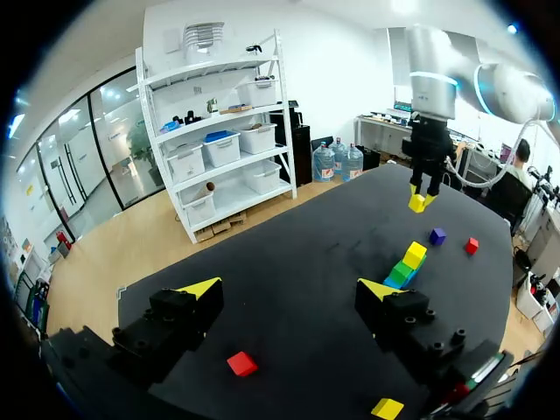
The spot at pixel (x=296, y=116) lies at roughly 1.73 m from the camera.
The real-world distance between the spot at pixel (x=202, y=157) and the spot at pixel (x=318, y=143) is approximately 1.50 m.
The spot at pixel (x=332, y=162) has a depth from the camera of 2.01 m.
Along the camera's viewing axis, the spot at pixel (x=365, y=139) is 2.80 m out.
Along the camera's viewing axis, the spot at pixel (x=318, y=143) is 2.26 m out.
